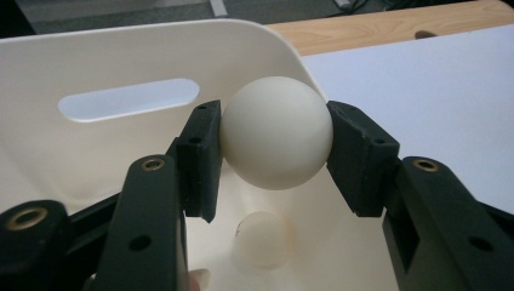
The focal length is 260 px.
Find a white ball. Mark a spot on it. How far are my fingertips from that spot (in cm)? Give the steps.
Where the fingertips would meet: at (268, 134), depth ~ 10.8 cm
White ball: at (275, 130), depth ~ 9.7 cm
Forward = object depth - fingertip depth = 9.7 - 10.8 = -1.1 cm
Right of the fingertips ~ 0.2 cm
Down from the fingertips ~ -0.1 cm
Straight-line distance = sqrt(forward**2 + right**2 + down**2) = sqrt((-1.1)**2 + 0.2**2 + (-0.1)**2) = 1.1 cm
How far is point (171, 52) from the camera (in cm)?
14.9
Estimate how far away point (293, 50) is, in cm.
13.3
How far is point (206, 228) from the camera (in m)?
0.225
